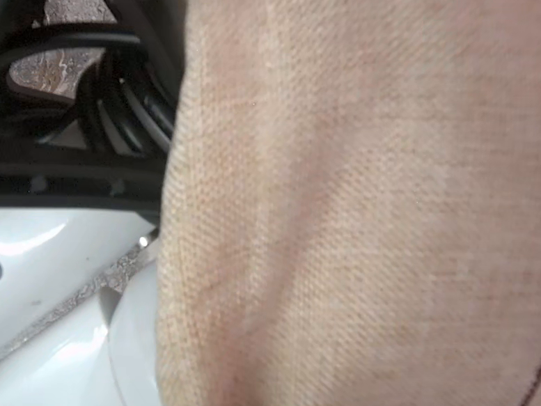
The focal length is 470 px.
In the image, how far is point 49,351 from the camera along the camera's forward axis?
0.359 feet

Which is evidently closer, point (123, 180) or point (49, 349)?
point (123, 180)

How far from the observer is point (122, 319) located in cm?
10.7

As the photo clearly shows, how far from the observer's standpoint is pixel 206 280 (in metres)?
0.083

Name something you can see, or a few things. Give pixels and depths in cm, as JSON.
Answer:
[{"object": "white hair dryer", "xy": [68, 381], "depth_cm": 10.9}, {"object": "beige pouch", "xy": [473, 164], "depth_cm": 9.7}]

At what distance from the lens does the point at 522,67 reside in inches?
4.02

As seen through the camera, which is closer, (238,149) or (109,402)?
(238,149)

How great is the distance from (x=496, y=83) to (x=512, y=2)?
0.061ft

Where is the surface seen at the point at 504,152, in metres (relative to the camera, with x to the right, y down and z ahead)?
(0.044, -0.009, 0.099)

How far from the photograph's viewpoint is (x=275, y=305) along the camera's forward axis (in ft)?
0.305

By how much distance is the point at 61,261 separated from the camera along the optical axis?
9.9 centimetres

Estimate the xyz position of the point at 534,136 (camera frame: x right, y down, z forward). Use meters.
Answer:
(0.051, -0.012, 0.102)

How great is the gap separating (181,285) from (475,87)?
0.066 meters

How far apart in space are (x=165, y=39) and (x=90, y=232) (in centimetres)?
4.3

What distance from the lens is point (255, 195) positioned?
84mm

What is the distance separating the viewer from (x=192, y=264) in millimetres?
81

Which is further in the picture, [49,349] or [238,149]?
[49,349]

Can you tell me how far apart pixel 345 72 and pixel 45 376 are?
0.095 metres
